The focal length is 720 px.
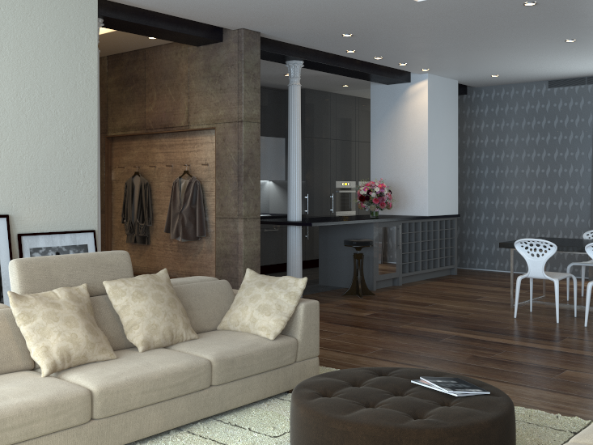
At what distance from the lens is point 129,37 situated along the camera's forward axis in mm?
7756

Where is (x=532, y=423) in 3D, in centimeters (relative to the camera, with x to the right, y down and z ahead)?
(132, 112, 412)

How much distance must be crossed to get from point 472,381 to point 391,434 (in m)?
0.87

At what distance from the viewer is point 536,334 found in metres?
6.69

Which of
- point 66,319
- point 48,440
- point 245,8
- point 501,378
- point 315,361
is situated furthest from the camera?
point 245,8

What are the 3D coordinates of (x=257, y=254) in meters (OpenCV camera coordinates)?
(-0.41, 0.34, 7.61)

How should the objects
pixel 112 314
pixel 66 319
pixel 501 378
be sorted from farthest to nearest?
1. pixel 501 378
2. pixel 112 314
3. pixel 66 319

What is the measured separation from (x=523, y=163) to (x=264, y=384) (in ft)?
26.6

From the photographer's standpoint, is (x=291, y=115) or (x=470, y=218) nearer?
(x=291, y=115)

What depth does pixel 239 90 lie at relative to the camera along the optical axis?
24.3 ft

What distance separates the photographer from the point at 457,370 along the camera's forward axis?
5.37m

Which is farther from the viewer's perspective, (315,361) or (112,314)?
(315,361)

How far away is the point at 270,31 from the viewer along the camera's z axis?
752 centimetres

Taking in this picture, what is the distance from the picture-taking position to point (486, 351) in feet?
19.6

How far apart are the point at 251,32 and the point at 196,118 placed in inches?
44.3

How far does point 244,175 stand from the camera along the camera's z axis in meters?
7.42

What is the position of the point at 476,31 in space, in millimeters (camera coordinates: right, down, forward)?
(1895, -2021, 7555)

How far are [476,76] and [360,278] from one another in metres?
3.81

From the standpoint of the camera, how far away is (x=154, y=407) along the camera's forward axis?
3.77 meters

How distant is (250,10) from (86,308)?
3638mm

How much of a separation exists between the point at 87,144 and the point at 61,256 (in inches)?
79.5

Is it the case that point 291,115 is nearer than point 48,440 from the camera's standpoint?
No

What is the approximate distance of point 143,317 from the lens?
4217 mm
